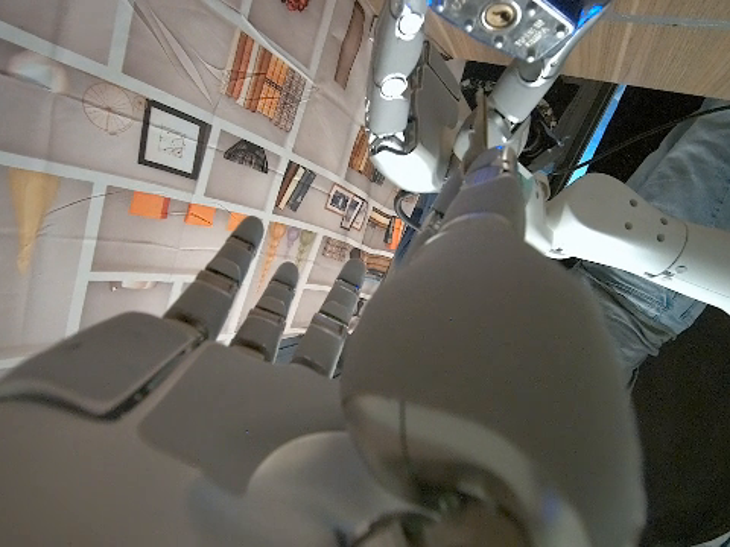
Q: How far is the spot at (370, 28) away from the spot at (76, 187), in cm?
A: around 70.3 centimetres
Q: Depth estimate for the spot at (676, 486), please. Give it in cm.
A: around 148.5 centimetres
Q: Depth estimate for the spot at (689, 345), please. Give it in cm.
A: around 164.0 centimetres
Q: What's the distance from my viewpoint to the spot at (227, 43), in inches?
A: around 22.5 inches
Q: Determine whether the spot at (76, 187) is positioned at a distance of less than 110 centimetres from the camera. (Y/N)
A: Y
